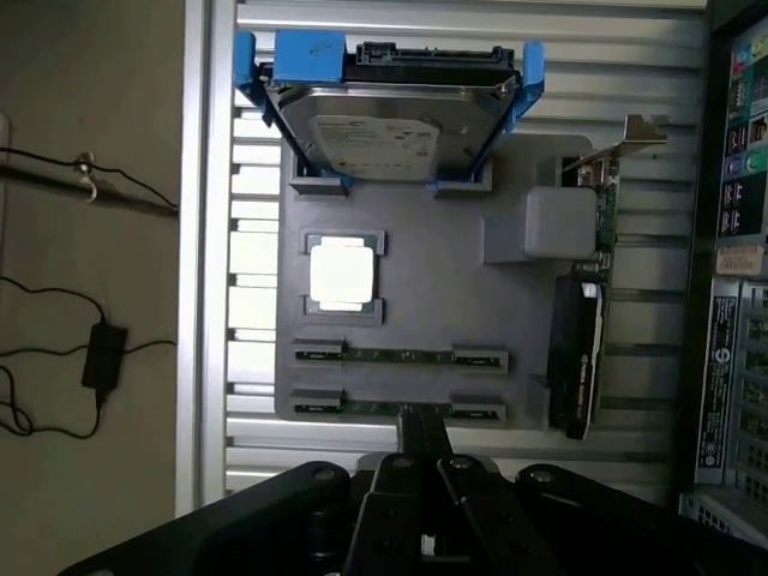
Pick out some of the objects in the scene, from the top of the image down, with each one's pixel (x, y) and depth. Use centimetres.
- silver hard drive: [354, 130], 22.2 cm
- gray plastic tray: [436, 291], 33.0 cm
- black power adapter: [106, 349], 119.7 cm

